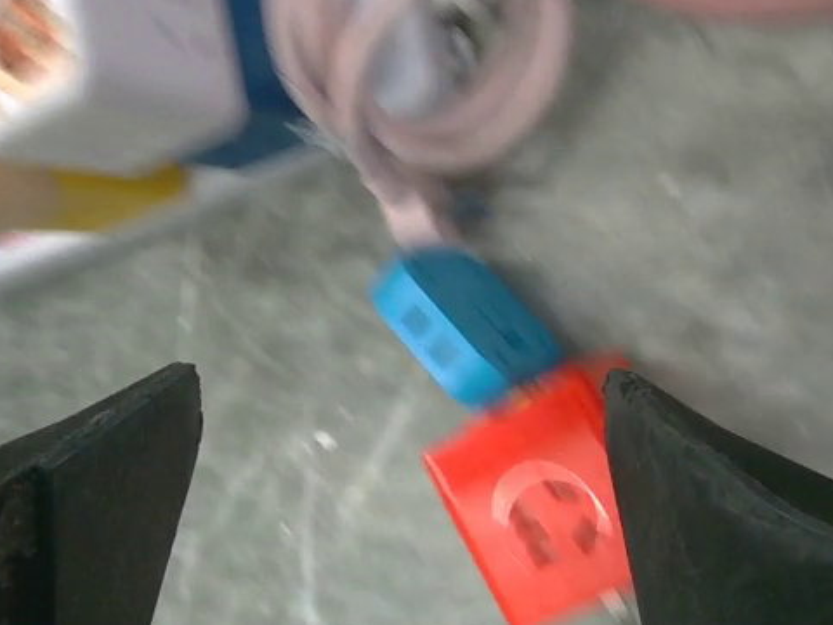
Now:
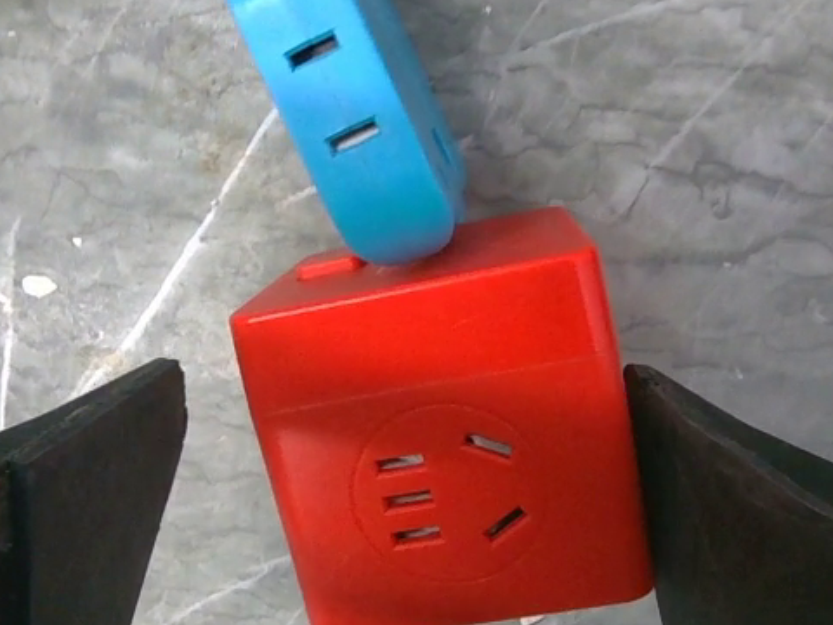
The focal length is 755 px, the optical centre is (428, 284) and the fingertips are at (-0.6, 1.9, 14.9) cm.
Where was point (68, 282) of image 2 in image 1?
[339, 435]
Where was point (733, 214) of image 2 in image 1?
[727, 362]
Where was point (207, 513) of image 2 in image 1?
[420, 580]
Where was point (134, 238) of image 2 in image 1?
[373, 409]
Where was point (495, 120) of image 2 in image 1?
[564, 319]
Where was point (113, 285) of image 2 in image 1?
[362, 436]
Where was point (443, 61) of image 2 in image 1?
[534, 292]
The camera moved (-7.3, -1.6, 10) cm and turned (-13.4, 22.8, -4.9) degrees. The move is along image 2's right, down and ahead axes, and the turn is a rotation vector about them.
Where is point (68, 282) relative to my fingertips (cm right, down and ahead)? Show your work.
Match in image 1: (339, 435)
Lens distortion: small
Without the rotation = (339, 435) rotated by (13.4, -22.8, 4.9) degrees = (-2, 240)
Shift in x = -2 - 68 = -70 px
Pixels from centre = -2 - 428 = -430 px
Depth = (focal length × move right - pixels from centre × move ahead) / shift = (755 × (-7.3) - (-430) × 10) / (-70) = (-5511.5 - (-4300)) / (-70) = -1211.5 / (-70) = 17.3 cm
Right of the camera = (x - centre x) × depth / focal length = (68 - 428) × 17.3 / 755 = -8.2 cm
Down from the camera = (y - centre y) × depth / focal length = (282 - 284) × 17.3 / 755 = 0.0 cm
Offset = (right, down, depth) - fingertips = (-8.2, 0.0, 17.3) - (-0.6, 1.9, 14.9) = (-7.6, -1.9, 2.4) cm
If I closed now, would that point be between the fingertips? no
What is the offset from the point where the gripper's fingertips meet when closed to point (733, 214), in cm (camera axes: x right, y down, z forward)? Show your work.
Match in image 1: (727, 362)
Lens distortion: small
Without the rotation = (727, 362) rotated by (13.4, -22.8, 4.9) degrees = (412, 194)
Shift in x = 412 - 733 = -321 px
Pixels from centre = 412 - 428 = -16 px
Depth = (focal length × move right - pixels from centre × move ahead) / shift = (755 × (-7.3) - (-16) × 10) / (-321) = (-5511.5 - (-160)) / (-321) = -5351.5 / (-321) = 16.7 cm
Right of the camera = (x - centre x) × depth / focal length = (733 - 428) × 16.7 / 755 = 6.7 cm
Down from the camera = (y - centre y) × depth / focal length = (214 - 284) × 16.7 / 755 = -1.5 cm
Offset = (right, down, depth) - fingertips = (6.7, -1.5, 16.7) - (-0.6, 1.9, 14.9) = (7.3, -3.4, 1.8) cm
If I closed now, would that point be between the fingertips? no
